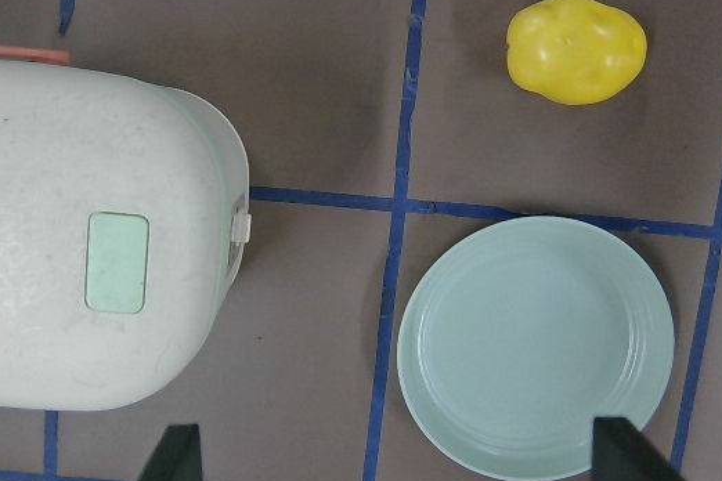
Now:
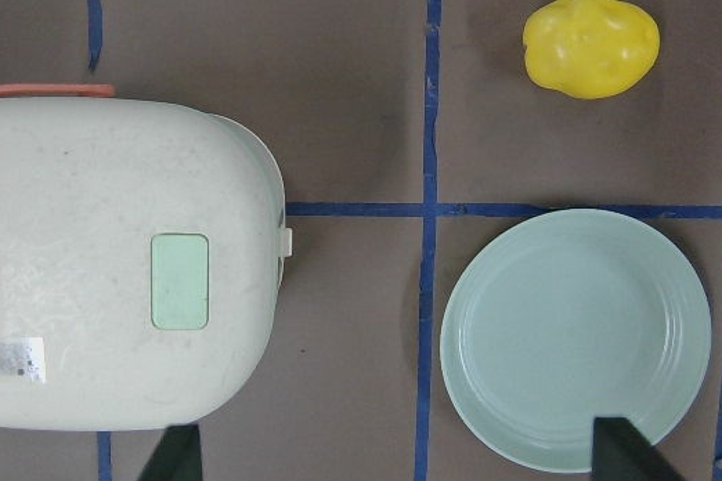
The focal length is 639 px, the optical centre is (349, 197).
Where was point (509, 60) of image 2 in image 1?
[492, 58]
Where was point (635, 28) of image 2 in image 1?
[622, 35]
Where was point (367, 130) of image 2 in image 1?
[341, 119]
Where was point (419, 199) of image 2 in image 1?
[389, 194]
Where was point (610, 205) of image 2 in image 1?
[583, 215]
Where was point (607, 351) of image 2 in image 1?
[568, 362]
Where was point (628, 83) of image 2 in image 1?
[611, 92]
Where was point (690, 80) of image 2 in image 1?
[676, 94]
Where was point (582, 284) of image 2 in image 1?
[548, 292]
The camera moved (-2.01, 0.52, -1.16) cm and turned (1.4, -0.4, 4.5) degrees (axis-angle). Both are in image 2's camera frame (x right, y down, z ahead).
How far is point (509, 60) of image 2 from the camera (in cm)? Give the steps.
Match in image 1: (492, 58)
Lens distortion: small
Corrected for the turn = (492, 58) rotated by (-1.4, 0.4, -4.5) degrees = (485, 63)
Parallax in x = 485 - 509 = -24 px
Pixels from centre = 485 - 349 = 136 px
Depth = (focal length × move right - pixels from centre × move ahead) / parallax = (639 × (-2.01) - 136 × (-1.16)) / (-24) = (-1284.39 - (-157.76)) / (-24) = -1126.63 / (-24) = 46.9 cm
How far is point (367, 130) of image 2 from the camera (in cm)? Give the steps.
Match in image 1: (341, 119)
Lens distortion: small
Corrected for the turn = (341, 119) rotated by (-1.4, 0.4, -4.5) degrees = (340, 135)
Parallax in x = 340 - 367 = -27 px
Pixels from centre = 340 - 349 = -9 px
Depth = (focal length × move right - pixels from centre × move ahead) / parallax = (639 × (-2.01) - (-9) × (-1.16)) / (-27) = (-1284.39 - 10.44) / (-27) = -1294.83 / (-27) = 48.0 cm
